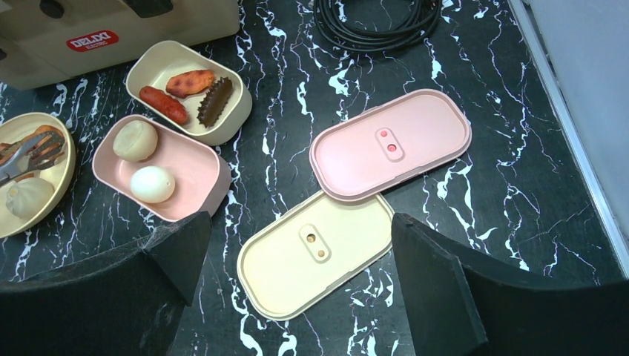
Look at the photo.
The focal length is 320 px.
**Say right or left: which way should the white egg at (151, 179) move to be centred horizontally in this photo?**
right

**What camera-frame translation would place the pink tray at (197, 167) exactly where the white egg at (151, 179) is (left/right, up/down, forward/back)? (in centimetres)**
left: 4.2 cm / down: 1.7 cm / back: 3.9 cm

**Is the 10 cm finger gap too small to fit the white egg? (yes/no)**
no

